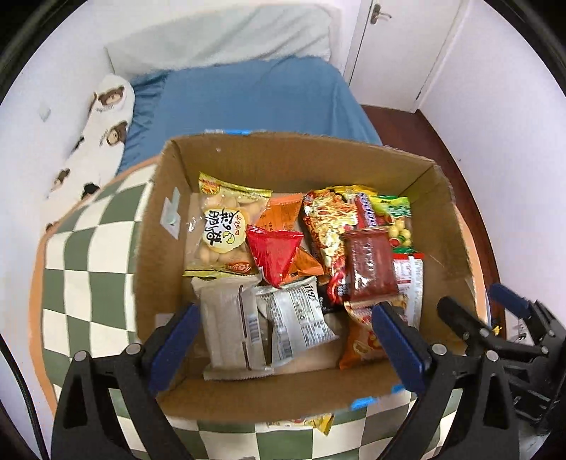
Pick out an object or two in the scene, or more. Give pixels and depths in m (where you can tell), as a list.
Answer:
- yellow wrapper (320, 423)
- box (152, 247): 0.144 m
- checked table (81, 265)
- orange bag (283, 226): 0.235 m
- red pack (274, 256): 0.203 m

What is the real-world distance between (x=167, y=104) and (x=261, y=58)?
2.190 feet

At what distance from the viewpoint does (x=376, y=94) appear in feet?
4.991

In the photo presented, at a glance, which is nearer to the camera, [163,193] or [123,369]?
[123,369]

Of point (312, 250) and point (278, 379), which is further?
point (312, 250)

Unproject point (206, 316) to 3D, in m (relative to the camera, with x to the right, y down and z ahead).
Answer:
(-0.073, 0.080, 0.189)

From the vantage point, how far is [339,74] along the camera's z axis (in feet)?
3.536

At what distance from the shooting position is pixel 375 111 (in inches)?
62.85

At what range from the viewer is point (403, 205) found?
27.1 centimetres

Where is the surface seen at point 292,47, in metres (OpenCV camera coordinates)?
(0.069, -1.194, 1.003)

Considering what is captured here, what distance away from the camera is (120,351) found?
7.08 inches

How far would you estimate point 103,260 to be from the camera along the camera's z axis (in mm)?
210

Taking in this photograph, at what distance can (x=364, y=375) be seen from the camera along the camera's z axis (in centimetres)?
16.6

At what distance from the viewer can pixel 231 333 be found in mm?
188

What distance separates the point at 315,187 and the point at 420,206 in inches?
5.97

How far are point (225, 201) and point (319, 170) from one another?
0.111 meters

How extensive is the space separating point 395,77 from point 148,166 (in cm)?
199.1

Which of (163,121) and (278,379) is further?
(163,121)
